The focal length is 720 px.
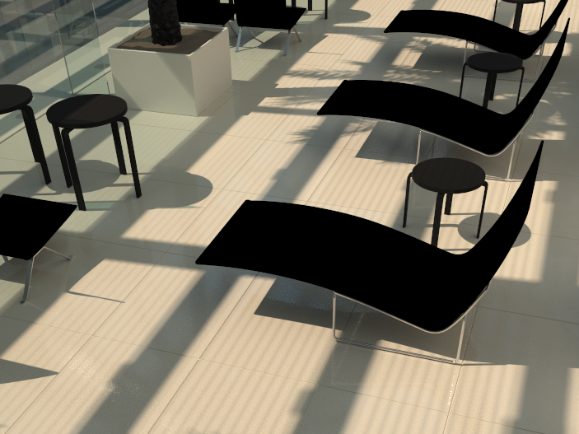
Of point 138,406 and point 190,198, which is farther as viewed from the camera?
point 190,198

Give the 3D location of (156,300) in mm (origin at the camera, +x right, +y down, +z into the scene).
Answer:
(-974, 602, 5252)

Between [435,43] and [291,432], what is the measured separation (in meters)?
7.35

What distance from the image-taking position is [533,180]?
13.7ft

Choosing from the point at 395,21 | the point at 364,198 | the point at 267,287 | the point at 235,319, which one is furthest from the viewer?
the point at 395,21

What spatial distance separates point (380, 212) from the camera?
20.7 feet

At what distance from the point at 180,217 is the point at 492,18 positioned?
6750mm

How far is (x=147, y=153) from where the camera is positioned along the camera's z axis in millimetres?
7486

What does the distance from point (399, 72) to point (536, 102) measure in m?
3.15

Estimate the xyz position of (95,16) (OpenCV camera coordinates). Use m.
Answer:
(-2.12, -2.13, 8.40)

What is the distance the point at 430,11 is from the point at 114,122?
15.6ft

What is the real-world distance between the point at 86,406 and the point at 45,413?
9.8 inches

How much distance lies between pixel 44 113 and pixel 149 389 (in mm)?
5013

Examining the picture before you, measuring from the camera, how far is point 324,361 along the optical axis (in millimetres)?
4601

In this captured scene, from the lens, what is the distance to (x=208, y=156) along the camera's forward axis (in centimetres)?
739

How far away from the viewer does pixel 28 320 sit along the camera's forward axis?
5066 millimetres

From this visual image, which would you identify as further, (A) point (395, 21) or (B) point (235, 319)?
(A) point (395, 21)

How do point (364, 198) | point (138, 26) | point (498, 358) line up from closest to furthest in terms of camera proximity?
point (498, 358)
point (364, 198)
point (138, 26)

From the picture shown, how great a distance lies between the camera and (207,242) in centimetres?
595

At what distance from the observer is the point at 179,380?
14.6 feet

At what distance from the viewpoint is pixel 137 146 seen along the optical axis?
7650 millimetres

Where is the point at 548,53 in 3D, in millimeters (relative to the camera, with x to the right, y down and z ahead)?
(3252, -1992, 9749)

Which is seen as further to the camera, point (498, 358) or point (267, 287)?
point (267, 287)
